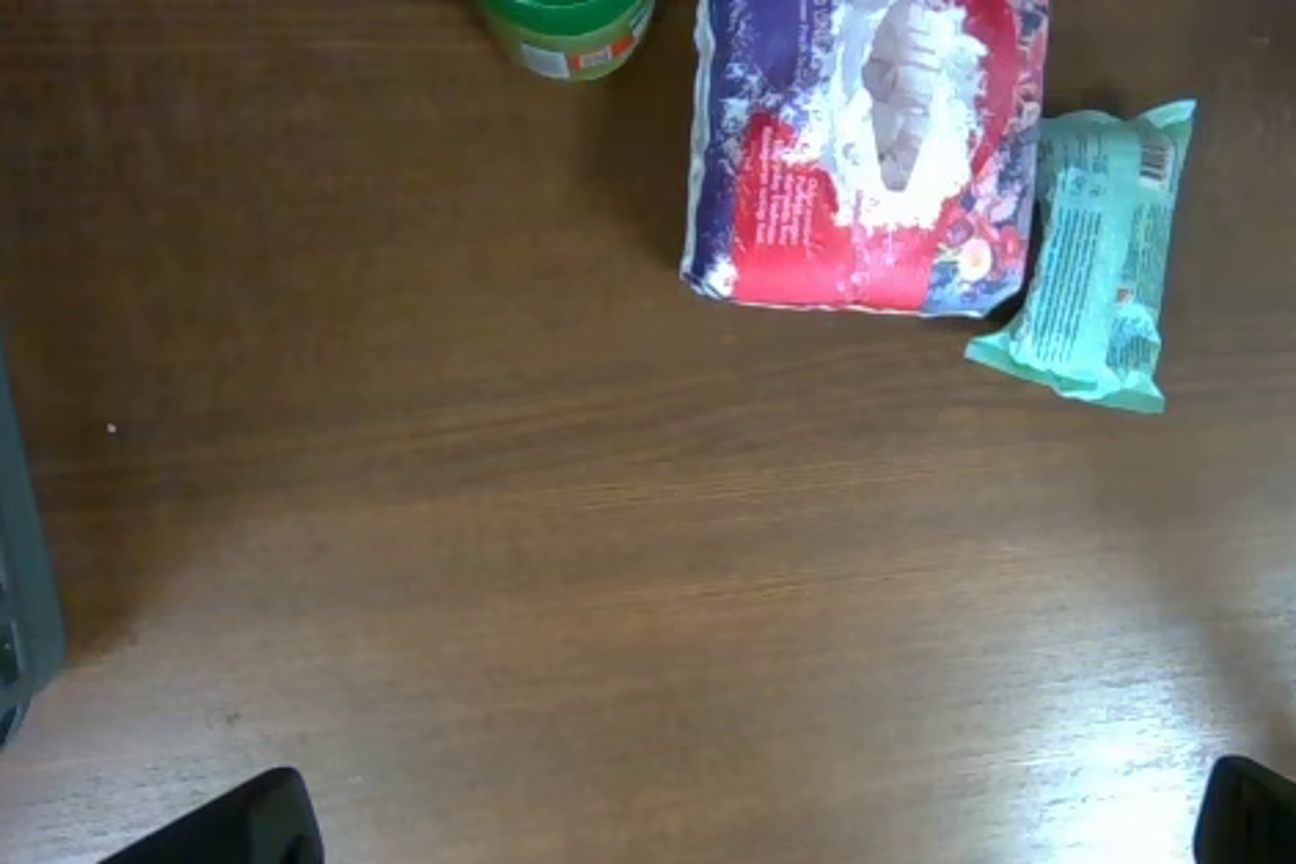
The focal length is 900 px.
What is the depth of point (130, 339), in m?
0.351
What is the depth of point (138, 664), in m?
0.371
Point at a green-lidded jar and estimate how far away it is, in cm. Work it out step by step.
Pixel: (570, 39)
Edges: (502, 41), (639, 41)
Size in pixels = 639 - 502 = 137 px
Physical size ≈ 4.8 cm
Depth = focal length × physical size / size in pixels = 900 × 4.8 / 137 = 31.5 cm
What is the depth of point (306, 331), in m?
0.359
